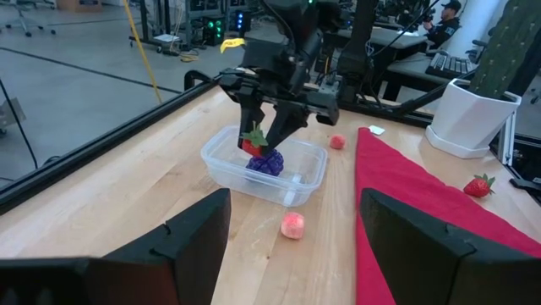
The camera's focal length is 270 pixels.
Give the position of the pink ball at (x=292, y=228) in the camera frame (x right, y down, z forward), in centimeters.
[2.3, 8.6, 32.5]
